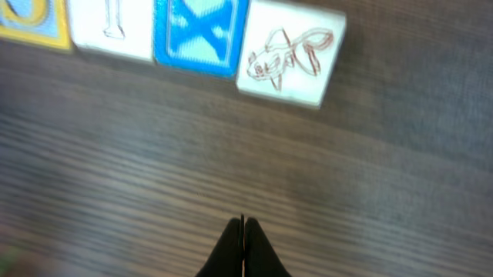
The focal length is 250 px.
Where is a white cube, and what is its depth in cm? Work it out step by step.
Position in the image: (293, 31)
Endpoints: (243, 42), (335, 61)
Size in the image = sqrt((335 - 243)^2 + (61 - 42)^2) = 94 px
True size ≈ 3.0 cm
Depth = focal length * true size / size in the image = 250 * 3.0 / 94 = 8.0 cm
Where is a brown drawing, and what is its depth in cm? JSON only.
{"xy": [276, 57], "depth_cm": 8.2}
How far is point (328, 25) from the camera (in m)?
0.076
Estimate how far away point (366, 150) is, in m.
0.124
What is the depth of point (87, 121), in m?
0.134
